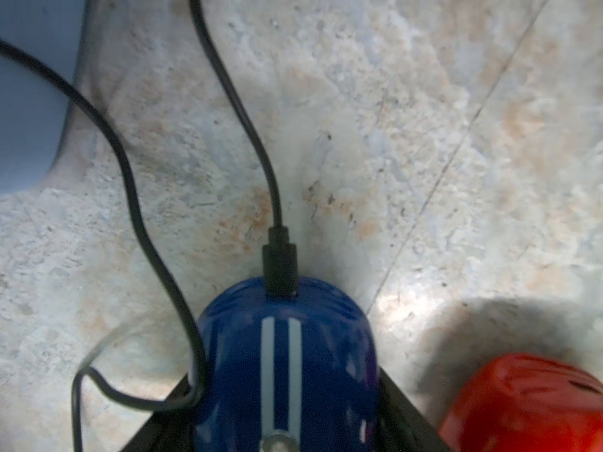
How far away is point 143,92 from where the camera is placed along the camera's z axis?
7.4 cm

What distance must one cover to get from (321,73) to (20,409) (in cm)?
17.9

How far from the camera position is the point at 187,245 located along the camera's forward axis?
0.085 m

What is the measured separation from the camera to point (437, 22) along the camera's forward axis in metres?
0.071

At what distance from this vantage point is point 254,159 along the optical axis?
3.11 inches

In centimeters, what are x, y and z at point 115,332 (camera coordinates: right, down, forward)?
(-7.3, 3.9, 9.4)

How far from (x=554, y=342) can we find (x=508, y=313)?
20 mm

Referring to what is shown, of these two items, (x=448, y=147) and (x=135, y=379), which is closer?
(x=448, y=147)

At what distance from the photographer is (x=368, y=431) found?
6.8cm

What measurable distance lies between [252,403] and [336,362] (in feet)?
0.075

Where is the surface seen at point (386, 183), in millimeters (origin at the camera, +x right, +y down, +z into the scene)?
(26, -12, 81)

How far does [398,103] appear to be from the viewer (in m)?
0.076

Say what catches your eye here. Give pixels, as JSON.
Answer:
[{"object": "black plug", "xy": [279, 266]}]

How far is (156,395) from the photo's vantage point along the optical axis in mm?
101

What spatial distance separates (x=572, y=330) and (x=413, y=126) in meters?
0.087

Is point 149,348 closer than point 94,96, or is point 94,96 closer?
point 94,96

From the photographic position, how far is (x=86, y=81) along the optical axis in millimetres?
72
